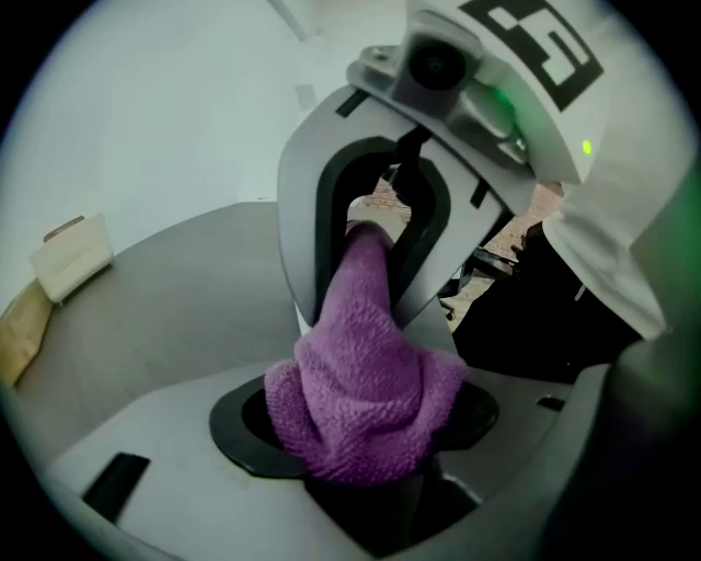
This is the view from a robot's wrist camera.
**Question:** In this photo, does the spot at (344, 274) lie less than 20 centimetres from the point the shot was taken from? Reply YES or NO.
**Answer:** YES

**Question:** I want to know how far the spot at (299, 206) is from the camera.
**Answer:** Approx. 7.0 centimetres

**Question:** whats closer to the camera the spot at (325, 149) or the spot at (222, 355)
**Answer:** The spot at (325, 149)

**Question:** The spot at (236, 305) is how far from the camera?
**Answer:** Approx. 14.8 centimetres

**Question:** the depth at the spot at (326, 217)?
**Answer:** Approx. 7.2 centimetres

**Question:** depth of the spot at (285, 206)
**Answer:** Approx. 7.0 centimetres

